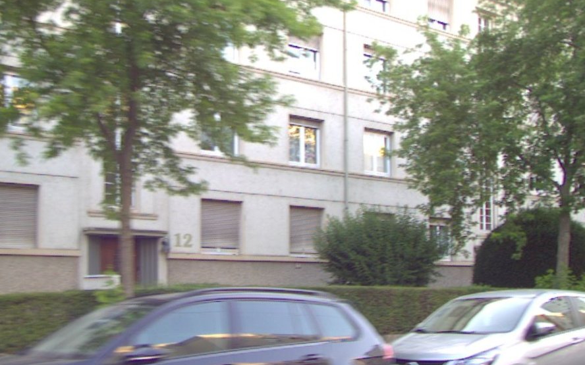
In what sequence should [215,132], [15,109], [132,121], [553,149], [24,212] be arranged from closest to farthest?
[15,109]
[132,121]
[215,132]
[24,212]
[553,149]

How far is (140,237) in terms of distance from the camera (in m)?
19.1

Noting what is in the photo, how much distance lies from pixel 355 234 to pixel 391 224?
1.08 metres

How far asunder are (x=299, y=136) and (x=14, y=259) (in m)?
11.0

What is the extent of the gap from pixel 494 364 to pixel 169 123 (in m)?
6.67

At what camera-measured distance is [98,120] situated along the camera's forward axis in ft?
32.8

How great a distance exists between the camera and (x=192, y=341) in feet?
17.7

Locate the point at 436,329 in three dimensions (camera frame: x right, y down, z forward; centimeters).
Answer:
(160, 160, 756)

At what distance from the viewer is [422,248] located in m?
18.2

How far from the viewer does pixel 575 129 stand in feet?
54.7

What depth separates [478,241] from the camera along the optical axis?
2363cm

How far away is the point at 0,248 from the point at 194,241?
6.01 metres

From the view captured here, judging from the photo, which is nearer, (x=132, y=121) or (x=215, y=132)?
(x=132, y=121)

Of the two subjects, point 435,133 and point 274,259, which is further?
point 274,259

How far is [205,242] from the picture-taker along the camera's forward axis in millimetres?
20557

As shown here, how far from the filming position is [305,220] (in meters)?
23.3

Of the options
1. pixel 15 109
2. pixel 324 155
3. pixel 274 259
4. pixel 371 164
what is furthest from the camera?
pixel 371 164

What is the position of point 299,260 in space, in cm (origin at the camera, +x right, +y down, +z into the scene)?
(21, 259, 2262)

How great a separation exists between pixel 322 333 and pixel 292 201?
17.4m

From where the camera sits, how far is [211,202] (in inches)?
818

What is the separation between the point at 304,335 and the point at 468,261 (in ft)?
64.8

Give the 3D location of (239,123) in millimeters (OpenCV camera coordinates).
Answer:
(-885, -910, 10737)

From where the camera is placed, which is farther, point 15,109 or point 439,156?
point 439,156
